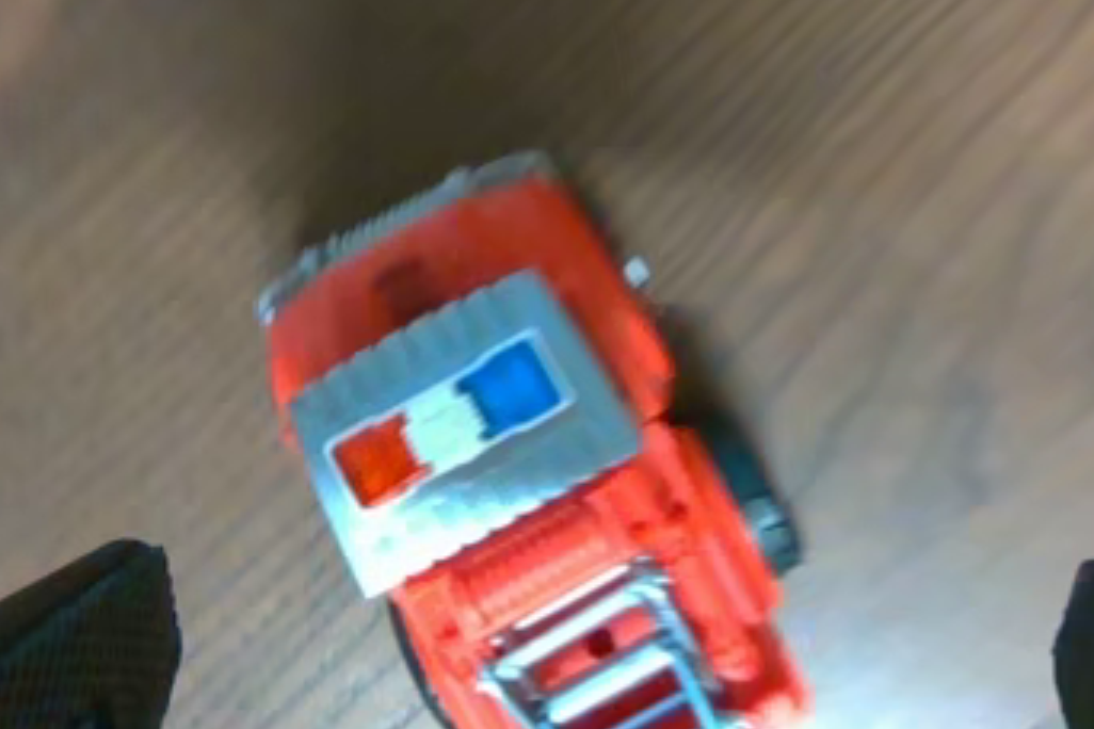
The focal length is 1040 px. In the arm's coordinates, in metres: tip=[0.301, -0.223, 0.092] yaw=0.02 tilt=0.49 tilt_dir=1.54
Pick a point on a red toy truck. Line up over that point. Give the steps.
Red toy truck: at (558, 519)
Going straight down, the gripper lands at: (592, 541)
Gap right in the picture ≈ -0.005 m
Gap up in the picture ≈ 0.002 m
Picture right, in the arm's axes = (cos(yaw), sin(yaw)) = (cos(0.02), sin(0.02)) = (1.000, 0.020)
Picture up, in the arm's axes = (-sin(yaw), cos(yaw)) = (-0.020, 1.000)
Move = gap right · picture right + gap up · picture up = -0.005 · (1.000, 0.020) + 0.002 · (-0.020, 1.000) = (-0.005, 0.002) m
Target = tip + move = (0.301, -0.223) + (-0.005, 0.002) = (0.296, -0.221) m
Distance to move = √((-0.005)² + 0.002²) = 0.005 m
Lined up before moving (within 0.02 m)? 0.005 < 0.02, so yes
